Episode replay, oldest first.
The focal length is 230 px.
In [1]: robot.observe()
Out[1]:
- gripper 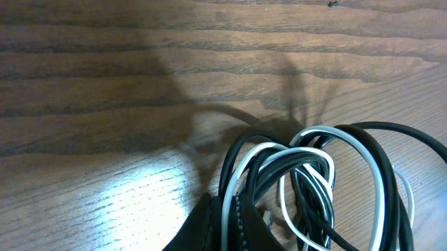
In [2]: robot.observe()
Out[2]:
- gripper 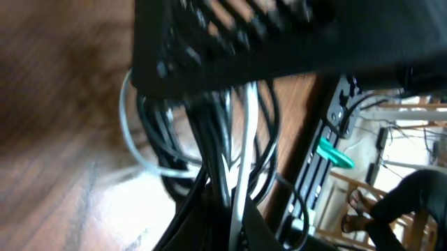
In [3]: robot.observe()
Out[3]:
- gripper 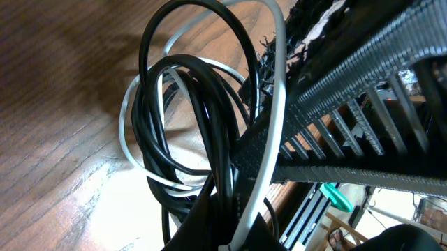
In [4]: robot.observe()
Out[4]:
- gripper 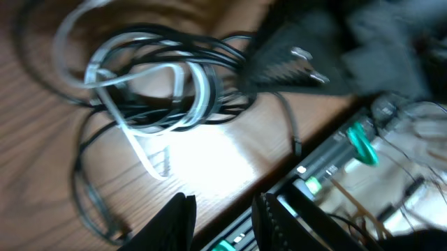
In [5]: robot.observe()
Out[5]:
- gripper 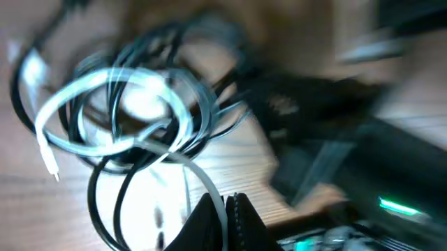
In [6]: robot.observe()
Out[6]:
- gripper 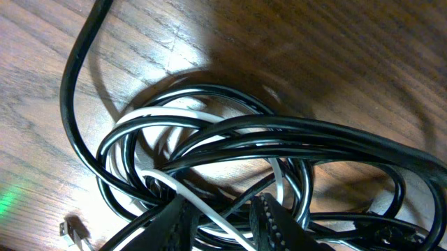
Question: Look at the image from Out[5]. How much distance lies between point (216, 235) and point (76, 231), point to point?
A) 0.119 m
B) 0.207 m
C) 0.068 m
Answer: B

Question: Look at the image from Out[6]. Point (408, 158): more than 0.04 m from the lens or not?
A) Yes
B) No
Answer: A

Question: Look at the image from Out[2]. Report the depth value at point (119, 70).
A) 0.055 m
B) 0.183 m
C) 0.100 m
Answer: B

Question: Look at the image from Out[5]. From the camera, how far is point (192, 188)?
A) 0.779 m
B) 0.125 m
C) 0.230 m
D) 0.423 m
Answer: C

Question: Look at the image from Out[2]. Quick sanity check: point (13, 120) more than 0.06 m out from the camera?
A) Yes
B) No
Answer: A

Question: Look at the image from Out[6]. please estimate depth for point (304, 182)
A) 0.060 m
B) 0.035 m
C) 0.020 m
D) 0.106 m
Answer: D

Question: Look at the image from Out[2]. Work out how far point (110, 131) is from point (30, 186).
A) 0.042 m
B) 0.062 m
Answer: B

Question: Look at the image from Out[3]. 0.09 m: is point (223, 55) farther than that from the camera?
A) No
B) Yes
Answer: B

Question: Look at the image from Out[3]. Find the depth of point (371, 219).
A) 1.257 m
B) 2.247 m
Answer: B

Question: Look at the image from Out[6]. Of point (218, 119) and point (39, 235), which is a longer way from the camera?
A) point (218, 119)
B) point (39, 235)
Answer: B

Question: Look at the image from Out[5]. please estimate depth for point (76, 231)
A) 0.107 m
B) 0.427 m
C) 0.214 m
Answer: C

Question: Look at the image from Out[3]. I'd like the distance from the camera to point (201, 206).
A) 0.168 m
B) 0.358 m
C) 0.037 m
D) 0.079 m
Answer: D

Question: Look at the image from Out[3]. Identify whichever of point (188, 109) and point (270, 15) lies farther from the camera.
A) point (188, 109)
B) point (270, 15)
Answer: B

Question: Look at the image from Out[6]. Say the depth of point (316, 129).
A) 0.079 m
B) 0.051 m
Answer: A

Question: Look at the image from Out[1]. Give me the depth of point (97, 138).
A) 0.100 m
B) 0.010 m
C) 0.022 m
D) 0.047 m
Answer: A

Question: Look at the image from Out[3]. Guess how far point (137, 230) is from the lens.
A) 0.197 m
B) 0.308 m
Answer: A

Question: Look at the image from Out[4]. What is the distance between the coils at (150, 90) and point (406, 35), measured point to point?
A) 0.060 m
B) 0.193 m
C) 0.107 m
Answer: B

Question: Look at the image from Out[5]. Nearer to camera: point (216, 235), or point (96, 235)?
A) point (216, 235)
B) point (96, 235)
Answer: A

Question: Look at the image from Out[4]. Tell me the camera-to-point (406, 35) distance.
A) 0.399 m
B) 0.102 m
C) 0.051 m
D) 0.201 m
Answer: B

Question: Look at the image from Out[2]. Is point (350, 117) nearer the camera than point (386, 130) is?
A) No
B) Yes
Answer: B

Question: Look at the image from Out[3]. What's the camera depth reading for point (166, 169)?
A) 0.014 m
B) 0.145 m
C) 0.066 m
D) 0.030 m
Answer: B

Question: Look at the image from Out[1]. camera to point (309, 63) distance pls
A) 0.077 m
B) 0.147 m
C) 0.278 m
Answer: B

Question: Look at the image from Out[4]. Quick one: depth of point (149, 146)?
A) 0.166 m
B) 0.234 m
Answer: B

